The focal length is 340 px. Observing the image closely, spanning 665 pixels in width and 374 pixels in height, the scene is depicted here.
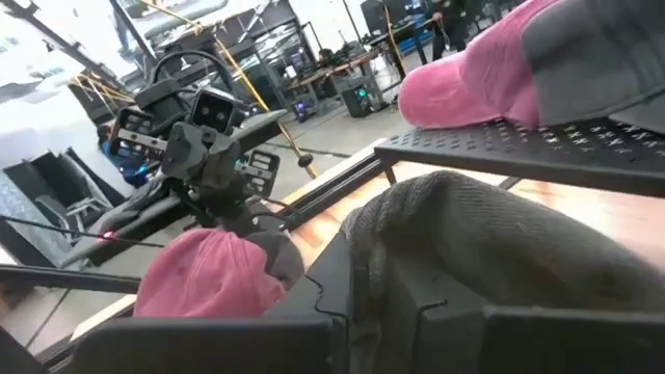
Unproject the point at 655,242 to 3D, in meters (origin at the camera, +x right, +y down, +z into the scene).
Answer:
(0.262, 0.043, 0.269)

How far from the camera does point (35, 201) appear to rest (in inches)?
170.95

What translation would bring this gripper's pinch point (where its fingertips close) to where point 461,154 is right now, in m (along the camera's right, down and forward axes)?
(0.084, -0.044, 0.132)

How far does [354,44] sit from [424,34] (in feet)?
4.02

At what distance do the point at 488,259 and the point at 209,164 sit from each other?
0.33 meters

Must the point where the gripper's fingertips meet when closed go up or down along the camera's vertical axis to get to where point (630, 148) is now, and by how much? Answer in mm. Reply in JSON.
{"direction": "up", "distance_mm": 38}

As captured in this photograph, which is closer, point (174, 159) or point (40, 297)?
point (174, 159)

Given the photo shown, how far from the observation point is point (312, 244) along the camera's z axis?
20.35 inches

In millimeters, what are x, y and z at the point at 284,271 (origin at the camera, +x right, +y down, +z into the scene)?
(-53, 96, 392)

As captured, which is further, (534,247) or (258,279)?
(258,279)

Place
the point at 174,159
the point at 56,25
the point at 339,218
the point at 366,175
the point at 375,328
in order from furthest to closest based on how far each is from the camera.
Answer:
the point at 56,25 → the point at 366,175 → the point at 339,218 → the point at 174,159 → the point at 375,328

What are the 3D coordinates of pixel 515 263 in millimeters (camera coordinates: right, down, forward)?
(54, 21, 96)

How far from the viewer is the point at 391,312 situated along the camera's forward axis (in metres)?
0.08

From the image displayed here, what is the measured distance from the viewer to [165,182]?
1023 mm

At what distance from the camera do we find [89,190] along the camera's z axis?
16.199ft

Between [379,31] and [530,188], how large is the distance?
4.74 metres

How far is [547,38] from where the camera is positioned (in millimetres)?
190

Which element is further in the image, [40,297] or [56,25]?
[40,297]

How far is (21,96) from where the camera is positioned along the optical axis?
452.1 centimetres

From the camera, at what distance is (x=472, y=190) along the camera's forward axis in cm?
10.0

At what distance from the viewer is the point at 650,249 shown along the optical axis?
26.5 cm

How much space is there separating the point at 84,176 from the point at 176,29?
2653 mm

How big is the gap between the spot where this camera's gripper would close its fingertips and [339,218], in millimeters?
449

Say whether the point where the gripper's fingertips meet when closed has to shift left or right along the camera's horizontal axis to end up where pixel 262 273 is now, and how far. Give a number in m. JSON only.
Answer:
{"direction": "left", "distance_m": 0.072}

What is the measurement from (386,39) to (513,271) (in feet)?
16.39

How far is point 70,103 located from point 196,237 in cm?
592.7

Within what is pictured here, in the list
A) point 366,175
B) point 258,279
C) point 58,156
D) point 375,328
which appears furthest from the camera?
point 58,156
